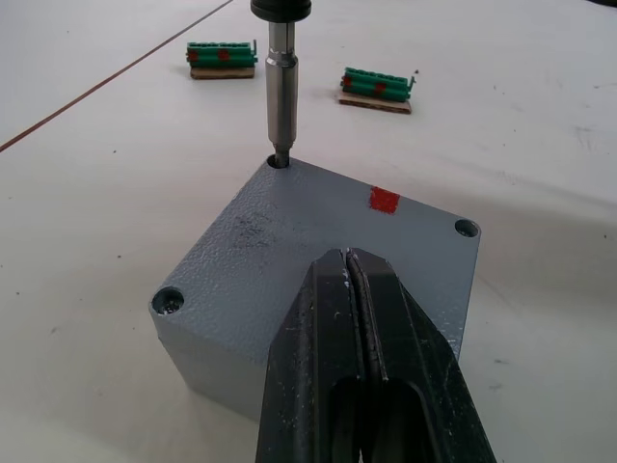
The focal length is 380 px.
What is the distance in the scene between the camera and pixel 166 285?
0.098 m

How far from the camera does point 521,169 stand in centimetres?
23.4

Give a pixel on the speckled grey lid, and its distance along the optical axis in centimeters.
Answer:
(317,240), 11.5 centimeters

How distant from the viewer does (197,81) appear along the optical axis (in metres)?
0.262

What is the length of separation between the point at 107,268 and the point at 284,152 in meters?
0.094

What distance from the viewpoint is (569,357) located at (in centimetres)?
15.4

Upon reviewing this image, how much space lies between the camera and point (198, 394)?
0.132 m

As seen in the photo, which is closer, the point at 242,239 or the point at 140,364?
the point at 242,239

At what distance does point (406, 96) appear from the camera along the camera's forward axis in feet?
0.856

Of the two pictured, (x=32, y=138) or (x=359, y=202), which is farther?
(x=32, y=138)

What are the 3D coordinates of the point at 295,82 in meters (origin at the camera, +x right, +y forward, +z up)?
(-0.004, 0.111, 0.044)

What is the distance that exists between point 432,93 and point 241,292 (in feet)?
0.798

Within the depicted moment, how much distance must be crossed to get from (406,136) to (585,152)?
124mm

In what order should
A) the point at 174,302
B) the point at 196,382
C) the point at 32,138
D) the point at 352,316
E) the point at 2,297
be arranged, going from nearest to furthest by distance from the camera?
the point at 352,316, the point at 174,302, the point at 196,382, the point at 2,297, the point at 32,138

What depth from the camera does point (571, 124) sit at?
27.5cm

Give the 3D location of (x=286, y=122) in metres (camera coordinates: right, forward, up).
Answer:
(-0.007, 0.118, 0.034)

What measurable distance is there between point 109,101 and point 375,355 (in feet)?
0.807

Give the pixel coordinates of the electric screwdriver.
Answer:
(281, 9)

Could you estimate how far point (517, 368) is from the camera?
0.148m
